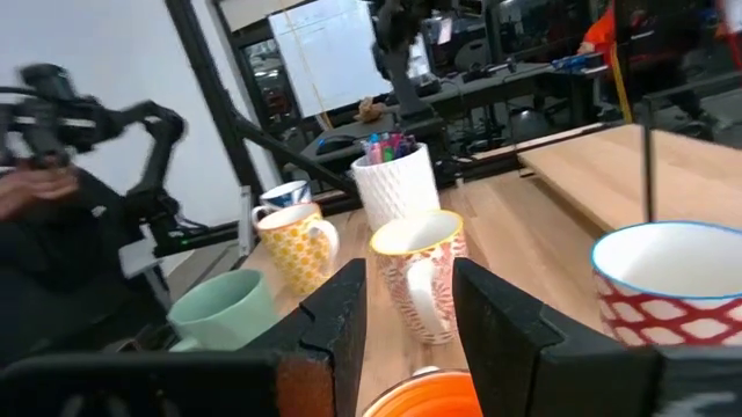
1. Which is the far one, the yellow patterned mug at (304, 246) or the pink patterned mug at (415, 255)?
The yellow patterned mug
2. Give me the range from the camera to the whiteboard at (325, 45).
3068 mm
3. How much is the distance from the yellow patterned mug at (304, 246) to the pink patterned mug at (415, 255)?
210 mm
